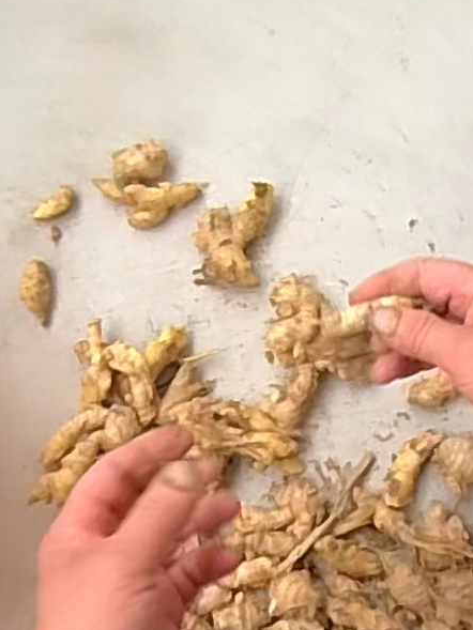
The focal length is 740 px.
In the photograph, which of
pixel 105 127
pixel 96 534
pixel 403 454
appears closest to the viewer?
pixel 96 534

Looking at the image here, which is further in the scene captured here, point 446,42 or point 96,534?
point 446,42

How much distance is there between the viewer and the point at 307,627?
49.8cm

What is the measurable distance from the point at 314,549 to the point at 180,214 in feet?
0.913

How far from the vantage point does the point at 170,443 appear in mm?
329

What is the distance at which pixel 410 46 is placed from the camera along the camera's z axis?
2.065ft

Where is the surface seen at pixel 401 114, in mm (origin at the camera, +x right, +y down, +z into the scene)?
(136, -163, 615)

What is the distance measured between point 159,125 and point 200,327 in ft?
0.557

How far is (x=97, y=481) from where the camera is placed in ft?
1.027

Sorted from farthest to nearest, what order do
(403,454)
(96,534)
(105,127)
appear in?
(105,127), (403,454), (96,534)

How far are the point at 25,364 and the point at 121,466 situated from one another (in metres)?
0.271

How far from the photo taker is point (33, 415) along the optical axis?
55.8cm

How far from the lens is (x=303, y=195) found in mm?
601

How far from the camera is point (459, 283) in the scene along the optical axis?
0.350m

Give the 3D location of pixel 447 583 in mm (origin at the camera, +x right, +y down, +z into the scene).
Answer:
(147, 187, 500)

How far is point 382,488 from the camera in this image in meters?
0.537

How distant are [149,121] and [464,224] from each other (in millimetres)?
267

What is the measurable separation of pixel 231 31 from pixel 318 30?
73 millimetres

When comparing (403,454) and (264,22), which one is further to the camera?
(264,22)

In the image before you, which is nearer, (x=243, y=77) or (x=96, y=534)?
(x=96, y=534)

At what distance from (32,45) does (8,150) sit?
0.300 ft

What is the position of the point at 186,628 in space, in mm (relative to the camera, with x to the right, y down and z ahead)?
(-34, 217, 495)

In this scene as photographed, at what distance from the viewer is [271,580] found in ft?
1.681
